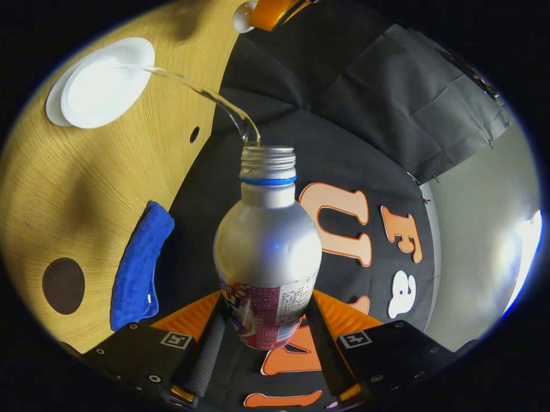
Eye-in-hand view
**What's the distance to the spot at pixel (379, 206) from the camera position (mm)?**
802

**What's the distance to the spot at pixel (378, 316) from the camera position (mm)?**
512

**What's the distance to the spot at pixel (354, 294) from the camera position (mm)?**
523

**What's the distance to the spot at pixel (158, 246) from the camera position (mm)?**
406

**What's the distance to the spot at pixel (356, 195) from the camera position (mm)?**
768

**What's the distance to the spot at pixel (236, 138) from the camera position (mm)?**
745

